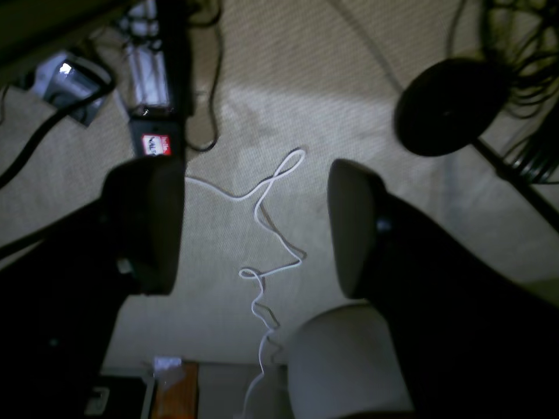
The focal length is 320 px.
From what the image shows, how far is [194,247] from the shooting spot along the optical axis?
92.8cm

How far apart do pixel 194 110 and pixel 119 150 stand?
22.5cm

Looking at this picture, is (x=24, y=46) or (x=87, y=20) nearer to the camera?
(x=24, y=46)

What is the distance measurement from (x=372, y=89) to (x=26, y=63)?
59.8 centimetres

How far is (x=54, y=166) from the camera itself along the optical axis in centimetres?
73.7

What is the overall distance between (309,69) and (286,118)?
105 millimetres

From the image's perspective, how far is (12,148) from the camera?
0.70 metres

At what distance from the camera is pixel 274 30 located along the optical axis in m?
0.57

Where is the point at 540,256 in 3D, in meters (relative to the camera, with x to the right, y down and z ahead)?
(0.812, 0.147, 1.064)

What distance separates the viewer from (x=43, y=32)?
0.20m

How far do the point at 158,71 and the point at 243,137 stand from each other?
0.21 m

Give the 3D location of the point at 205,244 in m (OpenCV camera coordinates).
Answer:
(-0.220, 0.102, 0.924)

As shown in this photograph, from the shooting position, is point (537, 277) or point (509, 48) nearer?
point (509, 48)

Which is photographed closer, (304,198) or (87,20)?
(87,20)

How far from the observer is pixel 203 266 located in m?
0.99

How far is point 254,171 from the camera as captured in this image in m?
0.76

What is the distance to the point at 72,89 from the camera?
0.61 m
